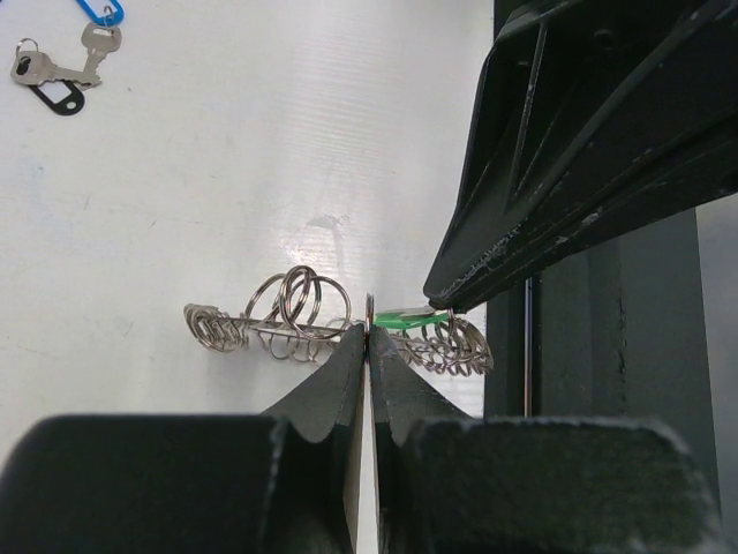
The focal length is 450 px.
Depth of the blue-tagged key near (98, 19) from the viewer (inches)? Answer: 12.2 in.
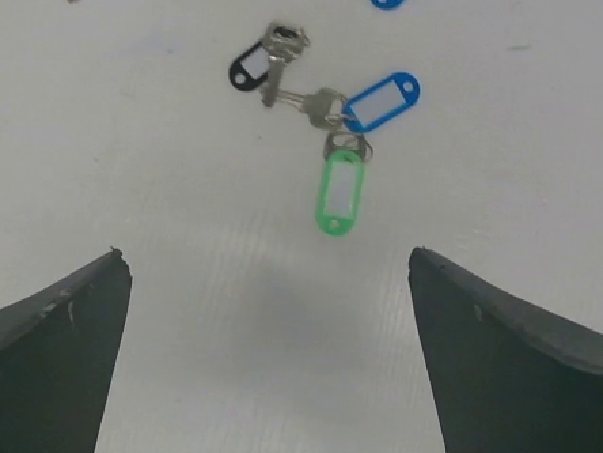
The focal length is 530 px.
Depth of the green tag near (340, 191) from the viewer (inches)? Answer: 12.0 in.
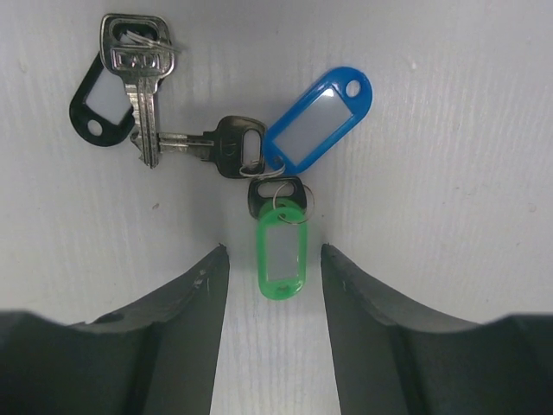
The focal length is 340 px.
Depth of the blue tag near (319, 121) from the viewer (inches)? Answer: 5.1 in.
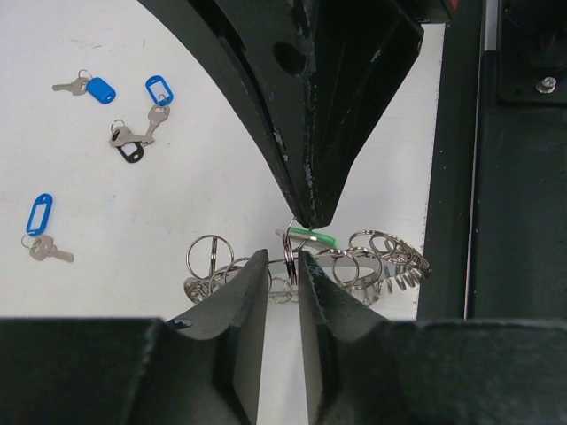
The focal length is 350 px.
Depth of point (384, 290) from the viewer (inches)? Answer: 10.8 in.
